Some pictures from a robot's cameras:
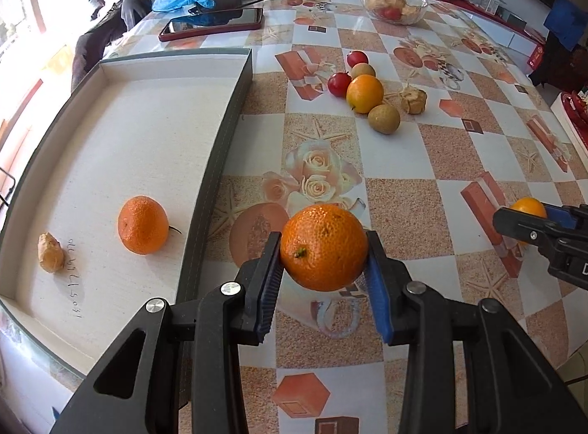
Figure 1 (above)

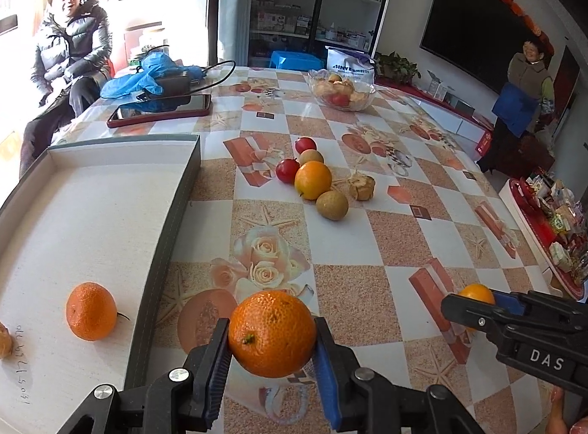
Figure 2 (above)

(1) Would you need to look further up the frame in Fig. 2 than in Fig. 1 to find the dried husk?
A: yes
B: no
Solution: B
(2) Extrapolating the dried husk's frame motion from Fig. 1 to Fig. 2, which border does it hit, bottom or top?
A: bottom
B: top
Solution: A
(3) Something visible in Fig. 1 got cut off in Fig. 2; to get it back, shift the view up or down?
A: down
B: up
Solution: A
